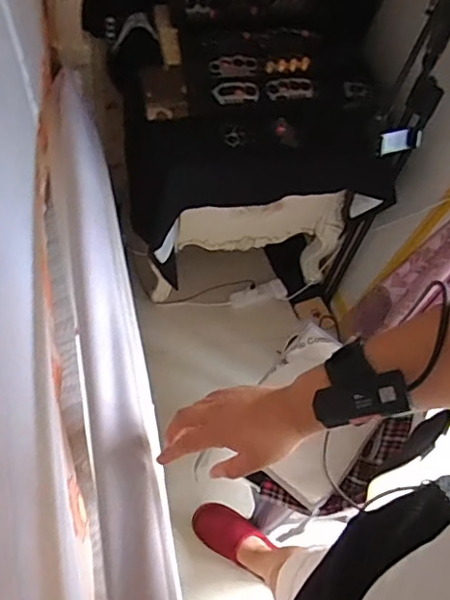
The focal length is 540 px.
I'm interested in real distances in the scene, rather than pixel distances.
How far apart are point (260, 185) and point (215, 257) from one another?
0.495m

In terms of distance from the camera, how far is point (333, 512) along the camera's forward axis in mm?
1089

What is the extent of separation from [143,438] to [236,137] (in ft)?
3.052

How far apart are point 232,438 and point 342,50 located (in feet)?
4.656

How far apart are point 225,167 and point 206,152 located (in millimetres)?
57

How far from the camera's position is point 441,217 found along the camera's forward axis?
4.601 ft

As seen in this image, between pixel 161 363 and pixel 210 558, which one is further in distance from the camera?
pixel 161 363

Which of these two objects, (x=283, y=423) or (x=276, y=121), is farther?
(x=276, y=121)

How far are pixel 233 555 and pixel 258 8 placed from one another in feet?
4.769

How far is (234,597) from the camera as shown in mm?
1275

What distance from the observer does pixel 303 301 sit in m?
1.887

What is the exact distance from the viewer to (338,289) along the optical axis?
178.6 cm

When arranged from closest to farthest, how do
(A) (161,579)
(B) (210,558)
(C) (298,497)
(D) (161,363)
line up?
(A) (161,579), (C) (298,497), (B) (210,558), (D) (161,363)

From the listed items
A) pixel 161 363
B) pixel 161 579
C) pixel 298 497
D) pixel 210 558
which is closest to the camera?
pixel 161 579

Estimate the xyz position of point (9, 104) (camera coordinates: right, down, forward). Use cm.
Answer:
(-49.4, -44.3, 123.1)

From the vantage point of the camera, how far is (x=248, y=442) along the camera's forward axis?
50.6 cm

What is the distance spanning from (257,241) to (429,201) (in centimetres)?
48.4

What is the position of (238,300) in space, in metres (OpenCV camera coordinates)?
(0.042, 0.006, 1.858)

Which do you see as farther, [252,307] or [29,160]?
[252,307]

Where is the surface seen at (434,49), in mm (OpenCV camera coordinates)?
(403, -485, 1196)

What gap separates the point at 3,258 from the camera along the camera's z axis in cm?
107.7

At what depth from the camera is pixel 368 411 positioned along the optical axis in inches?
17.01

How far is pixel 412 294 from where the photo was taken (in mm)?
1368
